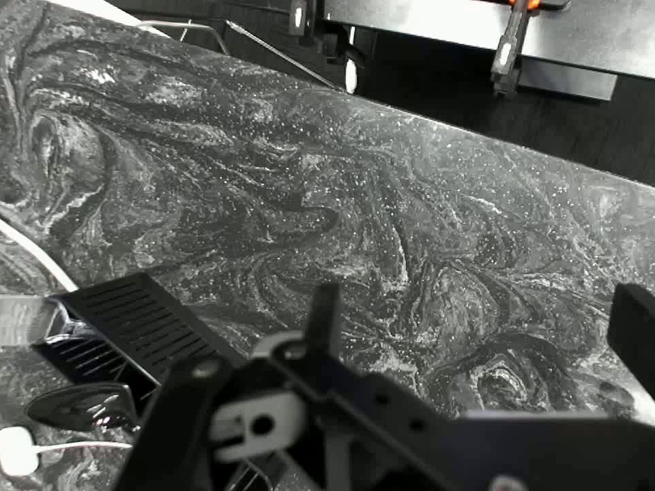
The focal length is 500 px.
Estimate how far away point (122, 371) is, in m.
0.447
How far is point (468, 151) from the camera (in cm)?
43.6
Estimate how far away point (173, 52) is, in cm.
48.8
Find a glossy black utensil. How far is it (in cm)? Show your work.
Position in the image: (86, 406)
Opposite edges: (81, 384), (82, 431)
Apparent size = √((82 − 81)² + (431 − 384)²) = 47 px
Actual size ≈ 4.0 cm
Depth = focal length × actual size ÷ apparent size = 500 × 4.0 ÷ 47 = 42.6 cm
